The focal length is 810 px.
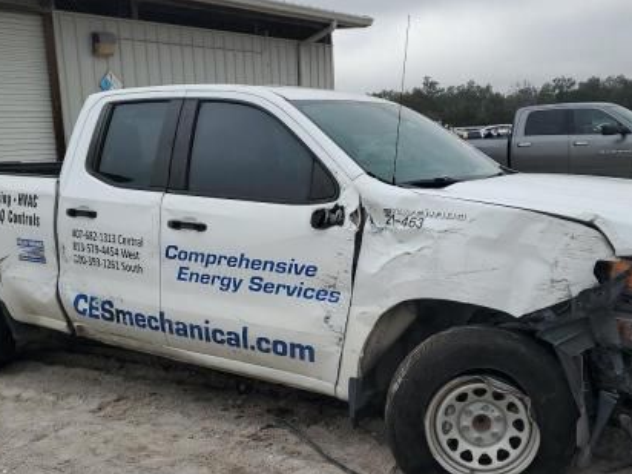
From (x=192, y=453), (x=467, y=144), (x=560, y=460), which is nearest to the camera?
(x=560, y=460)

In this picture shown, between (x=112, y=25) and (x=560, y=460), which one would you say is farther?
(x=112, y=25)

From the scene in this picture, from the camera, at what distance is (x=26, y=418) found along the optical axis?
4792 mm

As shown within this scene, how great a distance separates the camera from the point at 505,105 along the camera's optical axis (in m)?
8.99

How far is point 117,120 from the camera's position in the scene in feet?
16.2

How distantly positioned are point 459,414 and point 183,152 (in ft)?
6.86

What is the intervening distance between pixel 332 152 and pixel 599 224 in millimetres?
1321

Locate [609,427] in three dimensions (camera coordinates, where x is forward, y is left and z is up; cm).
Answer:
(412, -152, -98)

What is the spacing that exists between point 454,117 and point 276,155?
340 centimetres

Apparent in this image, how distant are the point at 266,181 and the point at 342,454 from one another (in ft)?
4.78

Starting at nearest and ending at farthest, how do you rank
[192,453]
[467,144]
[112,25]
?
[192,453] → [467,144] → [112,25]

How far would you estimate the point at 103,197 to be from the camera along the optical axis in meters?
4.73

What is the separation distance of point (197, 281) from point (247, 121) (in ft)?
2.93

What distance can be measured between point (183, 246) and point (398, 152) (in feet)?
4.10

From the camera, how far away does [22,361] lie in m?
5.98

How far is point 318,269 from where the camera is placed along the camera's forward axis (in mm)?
3872

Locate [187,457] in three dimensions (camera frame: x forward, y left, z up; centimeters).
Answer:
(411, 66, -114)

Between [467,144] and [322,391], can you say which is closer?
[322,391]

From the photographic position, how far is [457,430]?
11.9 feet

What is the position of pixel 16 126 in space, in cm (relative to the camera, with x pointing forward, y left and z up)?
(1101, 403, 148)

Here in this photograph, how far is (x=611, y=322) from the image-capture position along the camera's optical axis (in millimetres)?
3289

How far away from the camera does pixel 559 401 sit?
11.0 feet

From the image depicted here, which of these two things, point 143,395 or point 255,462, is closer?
point 255,462
